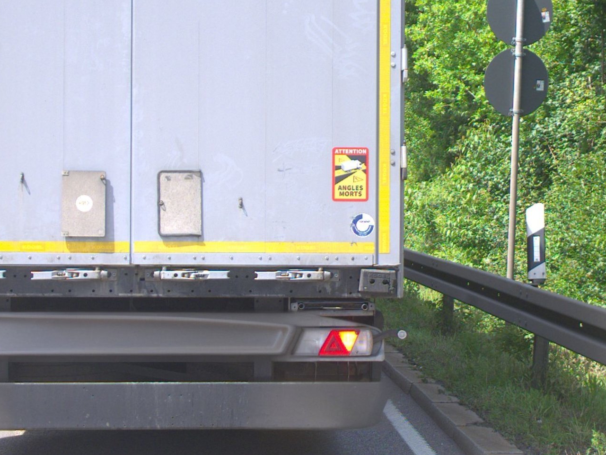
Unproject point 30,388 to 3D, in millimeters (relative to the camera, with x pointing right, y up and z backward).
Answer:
(-1401, -819, -8302)

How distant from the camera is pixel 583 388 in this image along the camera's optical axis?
11035mm

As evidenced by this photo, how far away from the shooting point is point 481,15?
24393 mm

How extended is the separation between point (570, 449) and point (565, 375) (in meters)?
2.26

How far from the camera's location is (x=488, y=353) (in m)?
13.2

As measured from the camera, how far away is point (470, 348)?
1379 cm

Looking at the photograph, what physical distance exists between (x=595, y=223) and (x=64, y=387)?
34.5 ft

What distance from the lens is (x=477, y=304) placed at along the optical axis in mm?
13388

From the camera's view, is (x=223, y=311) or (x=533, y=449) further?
(x=223, y=311)

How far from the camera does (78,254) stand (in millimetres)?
7405

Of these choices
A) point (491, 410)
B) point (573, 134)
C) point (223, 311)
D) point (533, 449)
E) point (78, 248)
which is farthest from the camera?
point (573, 134)

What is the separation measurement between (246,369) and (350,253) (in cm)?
111

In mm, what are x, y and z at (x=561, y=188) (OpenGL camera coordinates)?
(3471, 518, -21932)

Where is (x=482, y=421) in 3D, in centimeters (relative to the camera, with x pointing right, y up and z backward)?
(109, -117, -989)

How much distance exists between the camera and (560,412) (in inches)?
389

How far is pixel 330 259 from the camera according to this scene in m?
7.46

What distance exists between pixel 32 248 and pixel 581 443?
10.7ft

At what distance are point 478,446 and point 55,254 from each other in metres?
2.84

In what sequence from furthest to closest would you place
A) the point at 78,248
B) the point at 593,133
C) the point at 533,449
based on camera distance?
the point at 593,133, the point at 533,449, the point at 78,248

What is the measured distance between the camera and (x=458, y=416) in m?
10.2

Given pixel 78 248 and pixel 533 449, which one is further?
pixel 533 449

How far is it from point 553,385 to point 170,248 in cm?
424

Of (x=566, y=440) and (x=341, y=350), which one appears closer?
(x=341, y=350)
